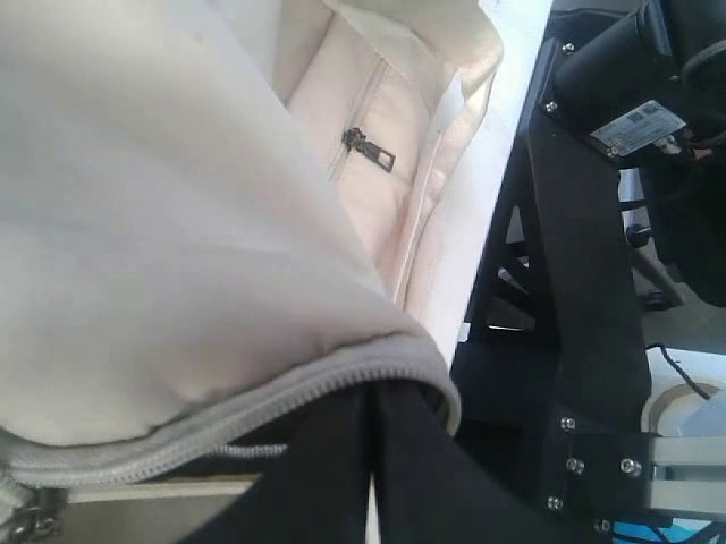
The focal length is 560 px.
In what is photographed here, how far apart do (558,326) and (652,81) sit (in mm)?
229

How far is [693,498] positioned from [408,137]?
9.54 inches

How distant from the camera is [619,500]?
0.332 metres

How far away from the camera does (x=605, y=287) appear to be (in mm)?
535

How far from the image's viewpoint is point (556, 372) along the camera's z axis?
0.527 meters

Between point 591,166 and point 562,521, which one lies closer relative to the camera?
point 562,521

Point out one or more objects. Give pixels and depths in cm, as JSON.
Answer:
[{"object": "small white sticker", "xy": [629, 122], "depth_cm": 45.8}]

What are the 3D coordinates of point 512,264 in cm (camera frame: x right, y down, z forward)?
(14.6, 1.7, 54.2)

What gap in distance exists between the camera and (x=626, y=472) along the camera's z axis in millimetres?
328

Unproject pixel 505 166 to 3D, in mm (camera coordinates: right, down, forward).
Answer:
(114, -64, 441)

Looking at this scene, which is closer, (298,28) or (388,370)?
(388,370)

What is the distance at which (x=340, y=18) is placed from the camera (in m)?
0.288

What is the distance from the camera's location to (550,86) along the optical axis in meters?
0.475

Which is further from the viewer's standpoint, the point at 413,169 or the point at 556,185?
the point at 556,185

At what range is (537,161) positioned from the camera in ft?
1.541

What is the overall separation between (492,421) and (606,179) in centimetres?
23.5

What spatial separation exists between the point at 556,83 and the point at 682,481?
31.2 cm

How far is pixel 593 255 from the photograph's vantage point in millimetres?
520
